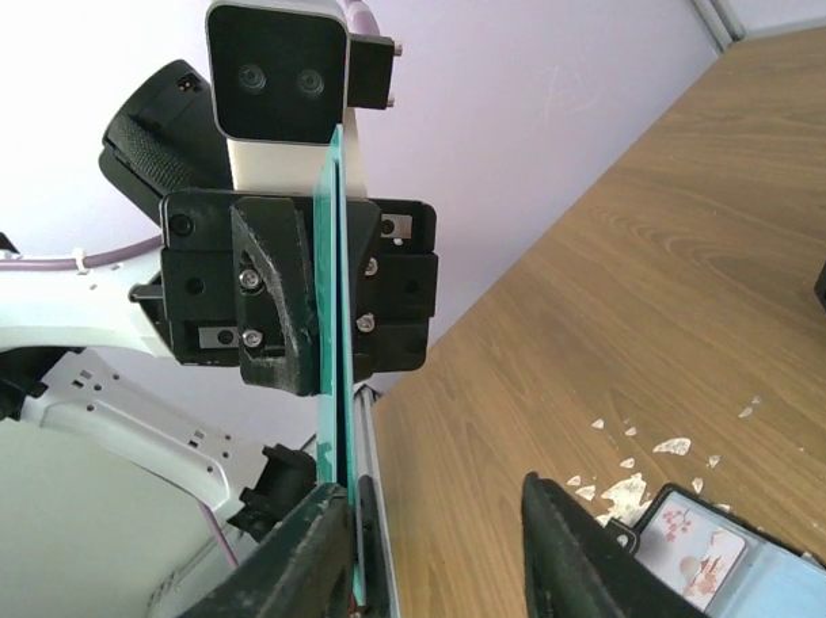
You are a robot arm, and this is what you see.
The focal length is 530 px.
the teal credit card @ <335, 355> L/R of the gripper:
Left.
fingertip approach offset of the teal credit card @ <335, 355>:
0.029 meters.
